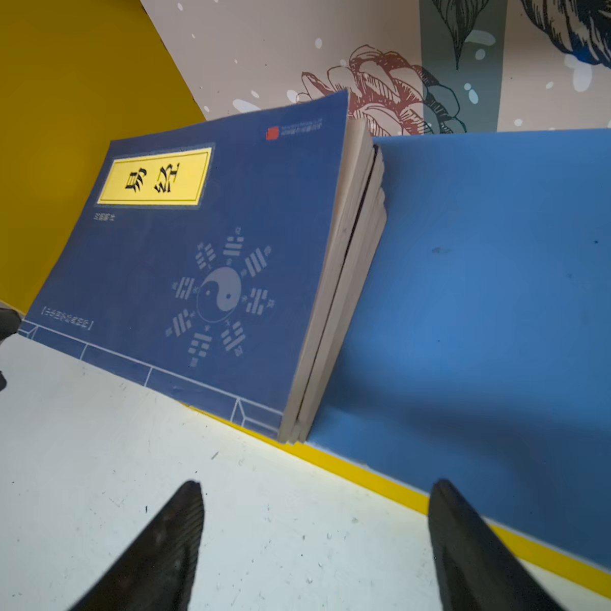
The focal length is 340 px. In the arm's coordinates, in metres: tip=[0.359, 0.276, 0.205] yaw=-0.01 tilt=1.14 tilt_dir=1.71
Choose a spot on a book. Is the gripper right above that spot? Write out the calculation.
Book: at (200, 291)
Where the gripper would land: (399, 545)
Gap right in the image: about -0.053 m
Gap up in the image: about 0.082 m
Image right, in the arm's axes = (cos(yaw), sin(yaw)) = (cos(-0.01), sin(-0.01)) = (1.000, -0.010)
Image up, in the arm's axes = (-sin(yaw), cos(yaw)) = (0.010, 1.000)
Move = gap right * image right + gap up * image up = -0.053 * (1.000, -0.010) + 0.082 * (0.010, 1.000) = (-0.052, 0.083) m
Target = tip + move = (0.359, 0.276) + (-0.052, 0.083) = (0.307, 0.359) m
Length of the move = sqrt((-0.052)^2 + 0.083^2) = 0.098 m
Lined up (within 0.02 m)? 0.098 >= 0.02, so no
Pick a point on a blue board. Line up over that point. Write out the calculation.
Blue board: at (574, 357)
Where the gripper would land: (399, 545)
Gap right in the image: about 0.095 m
Gap up in the image: about 0.048 m
Image right, in the arm's axes = (cos(yaw), sin(yaw)) = (cos(-0.01), sin(-0.01)) = (1.000, -0.010)
Image up, in the arm's axes = (-sin(yaw), cos(yaw)) = (0.010, 1.000)
Move = gap right * image right + gap up * image up = 0.095 * (1.000, -0.010) + 0.048 * (0.010, 1.000) = (0.095, 0.047) m
Target = tip + move = (0.359, 0.276) + (0.095, 0.047) = (0.454, 0.323) m
Length of the move = sqrt(0.095^2 + 0.047^2) = 0.106 m
Lined up before the move (within 0.02 m)? 0.106 >= 0.02, so no
